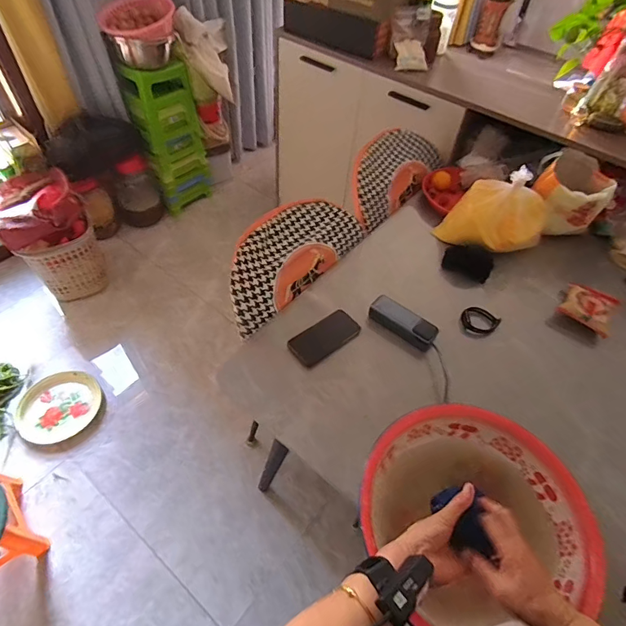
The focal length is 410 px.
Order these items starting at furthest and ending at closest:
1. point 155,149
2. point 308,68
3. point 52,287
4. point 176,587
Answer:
1. point 155,149
2. point 52,287
3. point 308,68
4. point 176,587

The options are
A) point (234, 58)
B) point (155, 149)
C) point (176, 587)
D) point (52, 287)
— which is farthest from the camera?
point (234, 58)

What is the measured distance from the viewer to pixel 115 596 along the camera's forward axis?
1264 mm

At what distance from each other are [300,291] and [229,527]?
0.883 meters

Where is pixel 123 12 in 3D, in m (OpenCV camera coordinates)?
(-0.839, -1.328, 1.804)

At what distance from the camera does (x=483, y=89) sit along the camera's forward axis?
151.3 centimetres

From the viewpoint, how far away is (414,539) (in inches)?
19.73

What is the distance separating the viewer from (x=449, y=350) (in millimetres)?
928

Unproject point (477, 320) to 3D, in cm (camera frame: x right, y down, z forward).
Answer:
(40.0, 1.9, 99.3)

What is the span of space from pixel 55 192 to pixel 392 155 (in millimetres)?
1402

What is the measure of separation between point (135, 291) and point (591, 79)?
2.012 meters

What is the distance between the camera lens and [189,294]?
205.7cm

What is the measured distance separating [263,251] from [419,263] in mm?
442

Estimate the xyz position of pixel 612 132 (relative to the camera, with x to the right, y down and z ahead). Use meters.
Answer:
(0.883, -0.534, 1.204)

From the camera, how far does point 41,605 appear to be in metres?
1.238

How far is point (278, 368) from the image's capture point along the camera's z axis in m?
0.876

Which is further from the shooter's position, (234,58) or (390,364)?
(234,58)

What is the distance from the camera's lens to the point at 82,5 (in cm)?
169.1

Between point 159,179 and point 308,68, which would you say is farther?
point 159,179

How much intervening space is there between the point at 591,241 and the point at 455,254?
42.3cm

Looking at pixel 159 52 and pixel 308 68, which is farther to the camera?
pixel 159 52

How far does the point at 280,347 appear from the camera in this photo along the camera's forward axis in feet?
2.993

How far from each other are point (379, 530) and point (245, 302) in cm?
52.3
